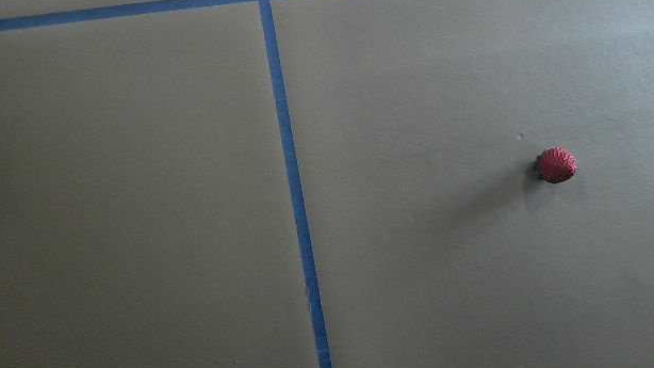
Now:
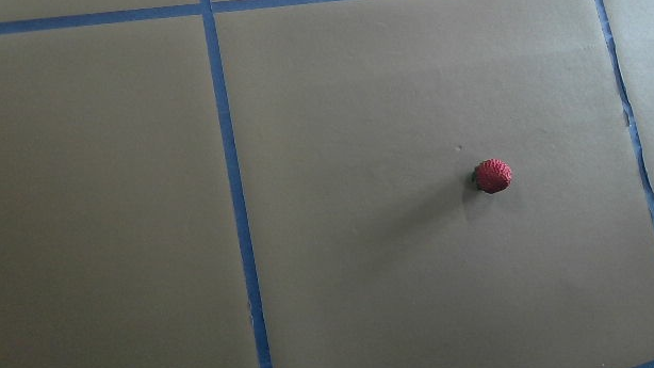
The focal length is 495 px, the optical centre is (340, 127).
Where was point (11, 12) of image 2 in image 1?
[75, 1]
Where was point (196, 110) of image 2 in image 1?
[253, 97]
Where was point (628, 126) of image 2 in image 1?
out of view
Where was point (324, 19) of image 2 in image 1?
[380, 4]
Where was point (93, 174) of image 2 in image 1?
[155, 160]
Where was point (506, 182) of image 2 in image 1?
[571, 172]
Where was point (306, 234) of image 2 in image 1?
[363, 222]
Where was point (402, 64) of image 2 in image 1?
[460, 49]
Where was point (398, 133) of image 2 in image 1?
[457, 121]
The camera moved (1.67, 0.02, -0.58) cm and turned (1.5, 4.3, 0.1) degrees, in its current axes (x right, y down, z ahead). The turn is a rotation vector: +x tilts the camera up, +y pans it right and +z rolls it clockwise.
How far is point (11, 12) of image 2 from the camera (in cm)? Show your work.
In image 1: (75, 1)
Lens distortion: small
Corrected for the turn = (75, 1) rotated by (-1.5, -4.3, -0.1) degrees = (27, 10)
Shift in x = 27 − 11 = 16 px
Pixels from centre = 27 − 340 = -313 px
Depth = (focal length × move right − pixels from centre × move ahead) ÷ shift = (495 × 1.67 − (-313) × (-0.58)) ÷ 16 = (826.65 − 181.54) ÷ 16 = 645.11 ÷ 16 = 40.3 cm
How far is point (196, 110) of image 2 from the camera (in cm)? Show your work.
In image 1: (253, 97)
Lens distortion: small
Corrected for the turn = (253, 97) rotated by (-1.5, -4.3, -0.1) degrees = (214, 110)
Shift in x = 214 − 196 = 18 px
Pixels from centre = 214 − 340 = -126 px
Depth = (focal length × move right − pixels from centre × move ahead) ÷ shift = (495 × 1.67 − (-126) × (-0.58)) ÷ 18 = (826.65 − 73.08) ÷ 18 = 753.57 ÷ 18 = 41.9 cm
